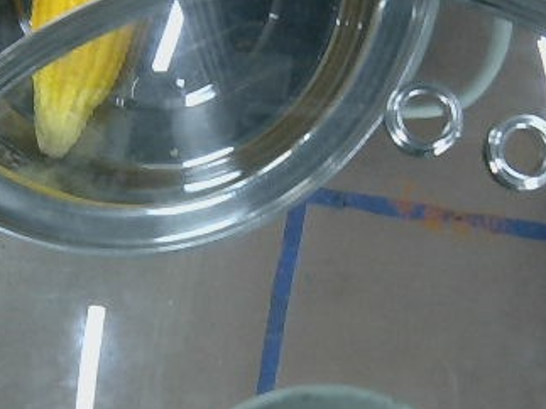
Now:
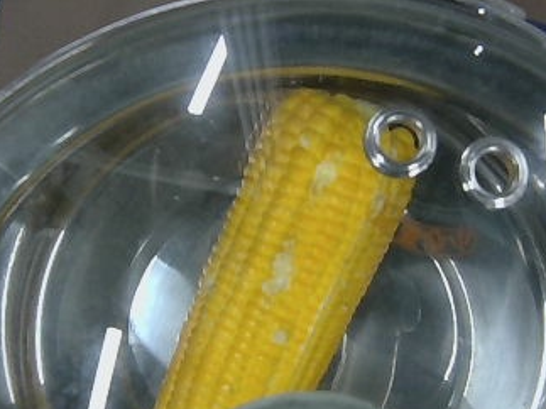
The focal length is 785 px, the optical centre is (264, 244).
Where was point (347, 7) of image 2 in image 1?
out of view
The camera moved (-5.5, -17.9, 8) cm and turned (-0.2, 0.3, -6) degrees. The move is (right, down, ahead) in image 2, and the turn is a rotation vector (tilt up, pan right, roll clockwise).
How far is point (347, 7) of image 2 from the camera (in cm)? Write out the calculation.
Match in image 1: out of view, so can't triangulate
Estimated depth ~ 18.8 cm
